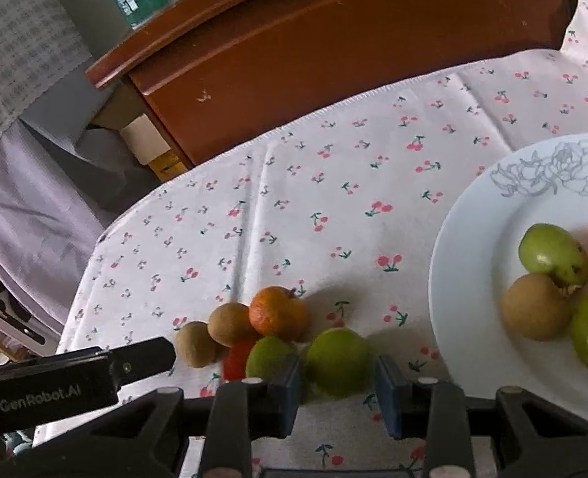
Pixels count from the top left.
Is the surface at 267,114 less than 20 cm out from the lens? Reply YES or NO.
NO
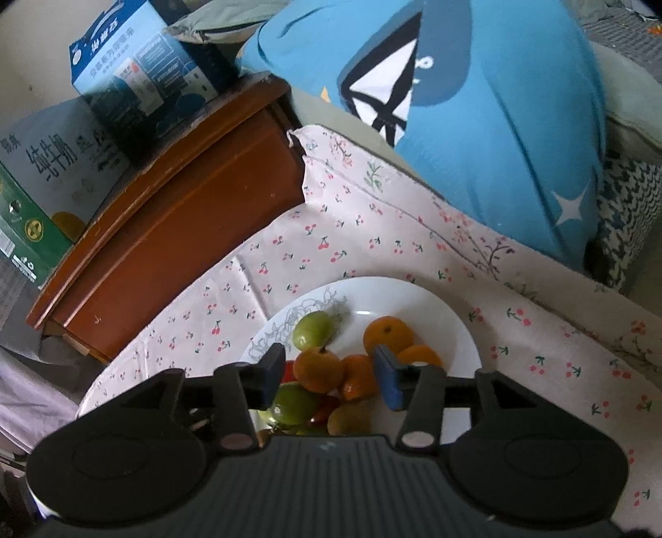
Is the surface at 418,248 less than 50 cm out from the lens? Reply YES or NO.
YES
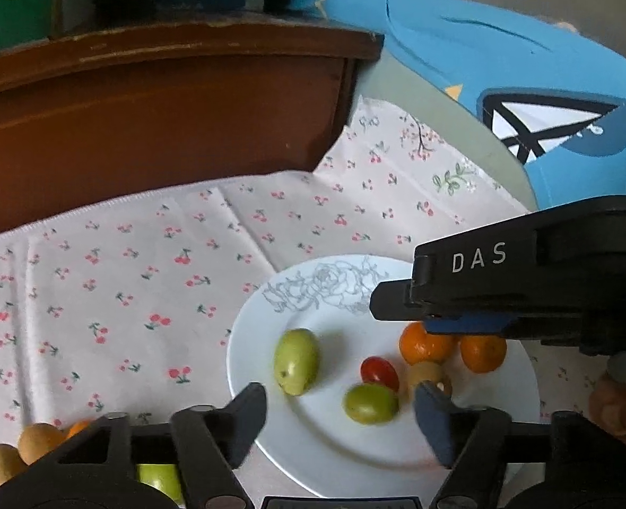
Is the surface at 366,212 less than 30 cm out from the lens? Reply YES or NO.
NO
